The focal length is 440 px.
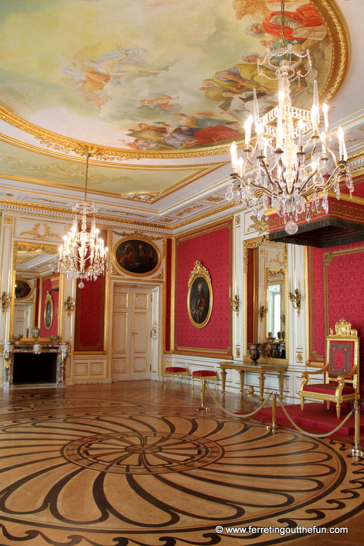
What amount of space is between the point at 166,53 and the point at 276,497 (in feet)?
15.5

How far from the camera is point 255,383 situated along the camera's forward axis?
368 inches

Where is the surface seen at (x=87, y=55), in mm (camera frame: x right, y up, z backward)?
(-1109, 2554, -5117)

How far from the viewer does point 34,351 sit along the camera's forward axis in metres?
10.3

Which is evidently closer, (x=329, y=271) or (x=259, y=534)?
(x=259, y=534)

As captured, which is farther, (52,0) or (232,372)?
(232,372)

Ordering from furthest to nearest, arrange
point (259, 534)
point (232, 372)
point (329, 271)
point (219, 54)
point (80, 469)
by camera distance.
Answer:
1. point (232, 372)
2. point (329, 271)
3. point (219, 54)
4. point (80, 469)
5. point (259, 534)

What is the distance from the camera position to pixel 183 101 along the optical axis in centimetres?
617

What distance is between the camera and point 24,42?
492 cm

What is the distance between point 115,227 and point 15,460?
322 inches

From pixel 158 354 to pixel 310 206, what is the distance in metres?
7.13

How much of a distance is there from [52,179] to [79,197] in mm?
1036

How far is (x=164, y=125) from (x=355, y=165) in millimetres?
3327

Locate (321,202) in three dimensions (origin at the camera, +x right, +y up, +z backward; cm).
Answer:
(206, 105, -645)

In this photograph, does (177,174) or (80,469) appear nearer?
(80,469)

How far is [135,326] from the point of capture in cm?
1255

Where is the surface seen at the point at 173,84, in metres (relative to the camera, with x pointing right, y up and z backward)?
(-0.11, 2.46, -5.71)

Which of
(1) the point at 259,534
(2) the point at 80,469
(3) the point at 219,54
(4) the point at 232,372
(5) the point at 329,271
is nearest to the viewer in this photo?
(1) the point at 259,534

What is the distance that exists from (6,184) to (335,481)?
8746mm

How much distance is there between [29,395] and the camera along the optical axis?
896 centimetres

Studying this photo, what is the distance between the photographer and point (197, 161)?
8.30m

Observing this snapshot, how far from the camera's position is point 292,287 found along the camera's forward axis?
8.51 metres

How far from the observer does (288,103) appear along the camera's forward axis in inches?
184
